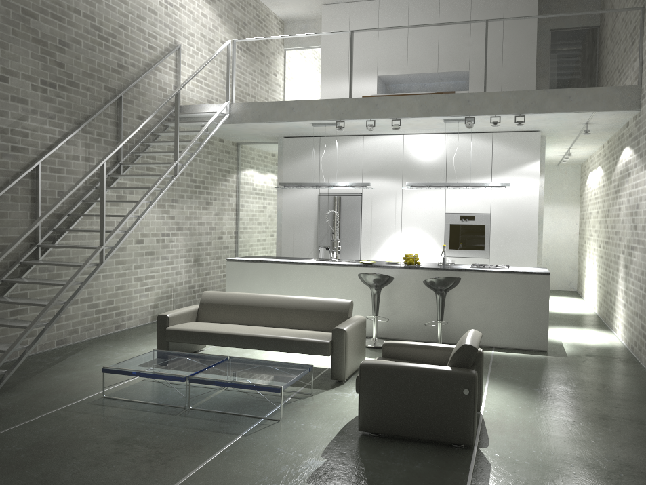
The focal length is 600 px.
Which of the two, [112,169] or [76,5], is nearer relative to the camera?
[76,5]

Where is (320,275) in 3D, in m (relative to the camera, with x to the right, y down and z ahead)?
(-0.03, 0.45, 8.27)

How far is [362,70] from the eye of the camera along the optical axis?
1211 cm

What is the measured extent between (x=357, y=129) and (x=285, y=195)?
1.85 meters

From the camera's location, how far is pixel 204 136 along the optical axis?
10.2 m

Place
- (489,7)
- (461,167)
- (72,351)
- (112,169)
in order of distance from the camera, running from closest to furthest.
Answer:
(72,351) < (112,169) < (461,167) < (489,7)

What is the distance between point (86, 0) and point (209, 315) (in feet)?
13.6

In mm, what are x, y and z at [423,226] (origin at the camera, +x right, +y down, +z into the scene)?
(1622, -253, 9714)

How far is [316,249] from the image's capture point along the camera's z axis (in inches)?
405

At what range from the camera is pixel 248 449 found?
4095 millimetres

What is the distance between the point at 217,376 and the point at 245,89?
7835 millimetres

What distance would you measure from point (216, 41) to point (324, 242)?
4.00m

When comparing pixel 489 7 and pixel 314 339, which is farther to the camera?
pixel 489 7

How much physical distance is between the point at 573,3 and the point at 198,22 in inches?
283

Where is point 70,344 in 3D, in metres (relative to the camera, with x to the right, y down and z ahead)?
(-3.04, 1.22, 7.25)

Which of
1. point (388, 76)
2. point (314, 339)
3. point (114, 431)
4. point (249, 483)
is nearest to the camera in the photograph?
point (249, 483)

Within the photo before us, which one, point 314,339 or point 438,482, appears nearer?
point 438,482

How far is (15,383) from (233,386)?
227 centimetres

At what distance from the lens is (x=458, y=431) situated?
4.17 metres

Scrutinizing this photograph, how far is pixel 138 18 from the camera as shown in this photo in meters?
8.35

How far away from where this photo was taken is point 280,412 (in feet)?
16.0

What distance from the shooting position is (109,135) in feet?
25.7

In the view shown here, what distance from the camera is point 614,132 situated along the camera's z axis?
9.22 meters
